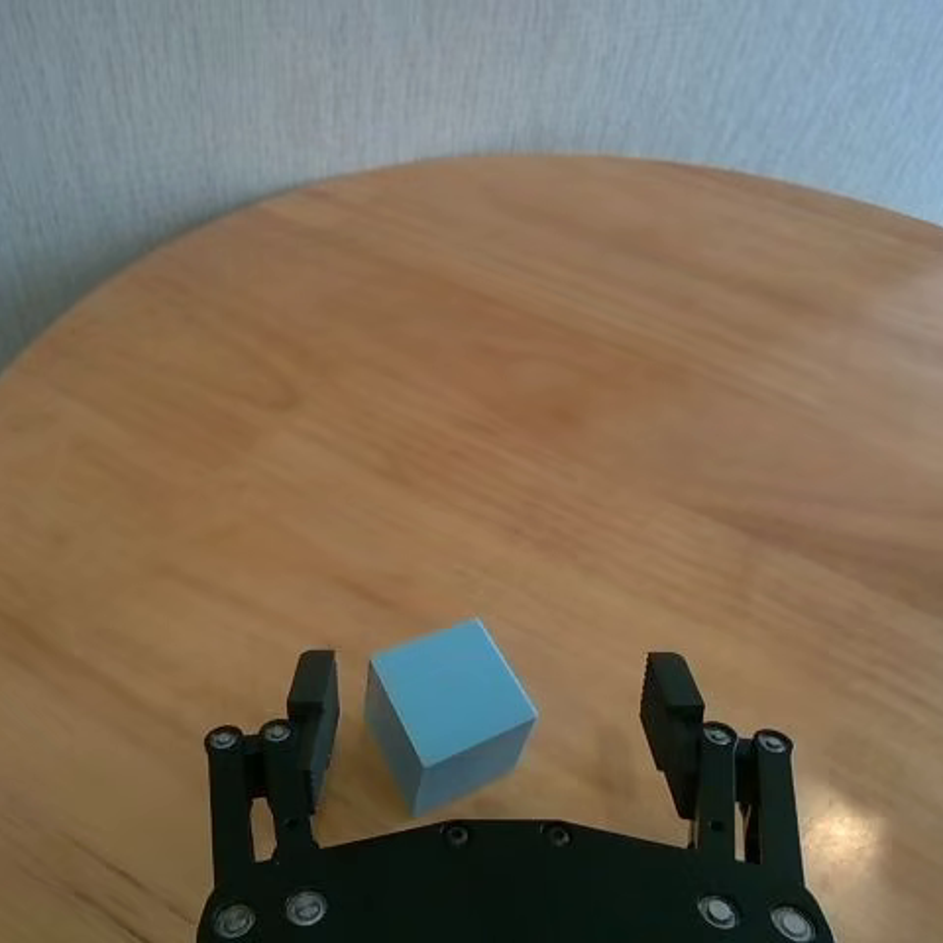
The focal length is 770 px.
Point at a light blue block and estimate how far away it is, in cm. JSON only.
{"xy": [448, 712], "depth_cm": 17.6}
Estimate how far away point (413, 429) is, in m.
0.29
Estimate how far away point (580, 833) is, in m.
0.11
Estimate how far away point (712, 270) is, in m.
0.39
